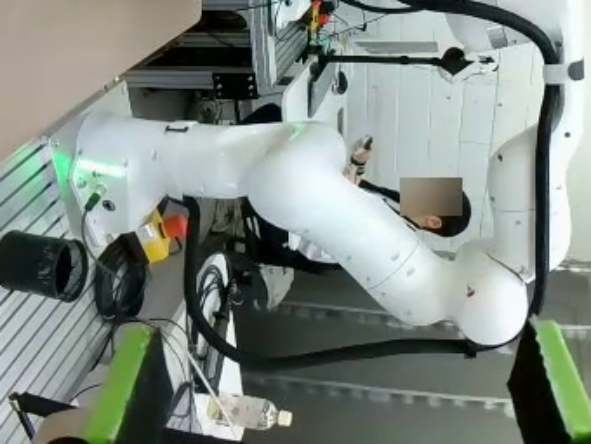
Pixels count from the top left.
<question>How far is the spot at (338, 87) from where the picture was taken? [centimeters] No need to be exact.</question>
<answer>271 centimetres</answer>
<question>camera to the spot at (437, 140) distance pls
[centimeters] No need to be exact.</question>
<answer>357 centimetres</answer>
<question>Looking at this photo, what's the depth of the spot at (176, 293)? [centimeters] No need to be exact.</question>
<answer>119 centimetres</answer>
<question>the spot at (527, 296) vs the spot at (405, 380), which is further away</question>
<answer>the spot at (405, 380)</answer>
